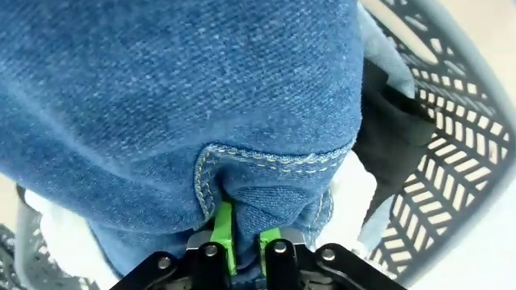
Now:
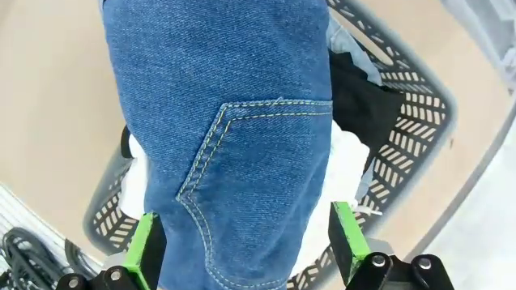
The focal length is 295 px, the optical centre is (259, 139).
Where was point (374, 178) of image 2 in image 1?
[391, 225]
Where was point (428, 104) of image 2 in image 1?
[482, 126]
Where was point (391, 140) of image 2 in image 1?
[421, 169]
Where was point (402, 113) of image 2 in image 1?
[439, 127]
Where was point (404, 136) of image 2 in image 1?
[440, 168]
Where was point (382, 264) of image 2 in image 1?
on the gripper
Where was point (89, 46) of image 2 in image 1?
hidden
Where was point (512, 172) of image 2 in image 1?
out of view
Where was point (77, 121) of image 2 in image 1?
hidden
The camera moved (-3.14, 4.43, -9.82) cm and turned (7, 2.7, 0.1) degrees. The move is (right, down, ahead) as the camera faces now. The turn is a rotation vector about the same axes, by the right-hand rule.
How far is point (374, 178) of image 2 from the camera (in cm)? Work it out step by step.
In image 1: (391, 225)
Lens distortion: too large to triangulate
Depth by eye ~ 28.3 cm
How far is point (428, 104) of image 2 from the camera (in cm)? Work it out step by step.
In image 1: (482, 126)
Lens distortion: too large to triangulate
Depth by eye ~ 25.1 cm
